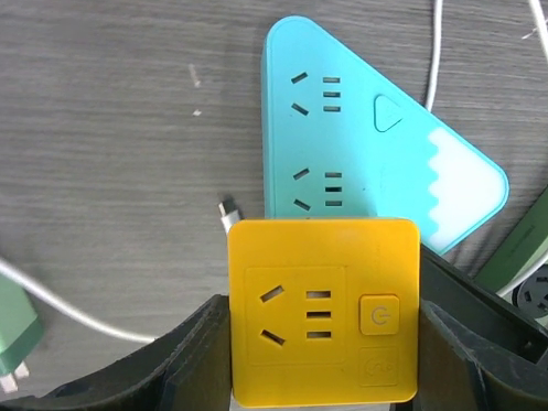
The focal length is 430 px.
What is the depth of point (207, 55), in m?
0.21
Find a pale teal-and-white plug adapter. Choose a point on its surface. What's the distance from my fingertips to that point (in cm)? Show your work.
Where the fingertips would meet: at (326, 305), depth: about 14.9 cm
Pale teal-and-white plug adapter: at (12, 330), depth: about 21.1 cm
Forward = object depth - fingertip depth = 21.1 - 14.9 = 6.2 cm
Right of the fingertips: about -15.6 cm
Down from the fingertips: about 2.0 cm
Straight-line distance = sqrt(forward^2 + right^2 + down^2) = sqrt(6.2^2 + (-15.6)^2 + 2.0^2) = 16.9 cm
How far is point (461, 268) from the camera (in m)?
0.28
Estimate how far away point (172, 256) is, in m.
0.24
